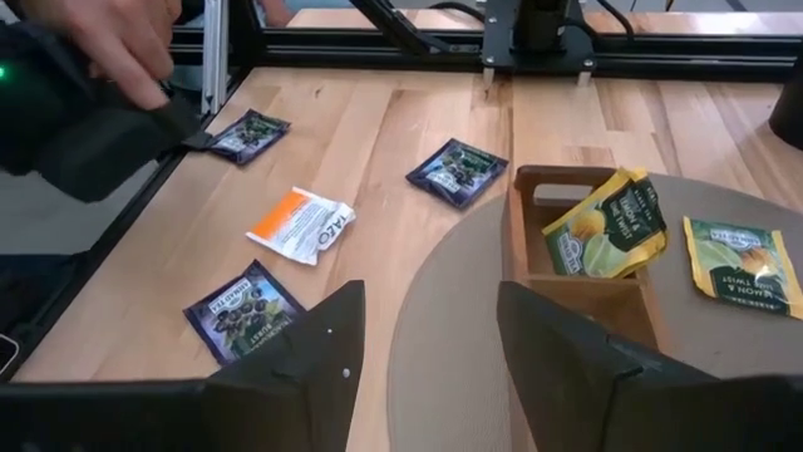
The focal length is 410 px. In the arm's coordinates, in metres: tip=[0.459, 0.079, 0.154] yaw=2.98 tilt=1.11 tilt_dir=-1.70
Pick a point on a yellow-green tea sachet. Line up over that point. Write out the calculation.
Yellow-green tea sachet: at (743, 271)
Going straight down, the gripper lands: below the picture
Offset right in the picture ≈ 0.226 m
Offset up in the picture ≈ 0.112 m
Picture right, in the arm's axes = (cos(yaw), sin(yaw)) = (cos(2.98), sin(2.98)) = (-0.987, 0.161)
Picture up, in the arm's axes = (-sin(yaw), cos(yaw)) = (-0.161, -0.987)
Move = offset right × picture right + offset up × picture up = 0.226 × (-0.987, 0.161) + 0.112 × (-0.161, -0.987) = (-0.241, -0.074) m
Goal = tip + move = (0.459, 0.079) + (-0.241, -0.074) = (0.218, 0.005) m
Length of the move = √((-0.241)² + (-0.074)²) = 0.252 m
Lined up before moving (within 0.02 m)? 0.252 ≥ 0.02, so no
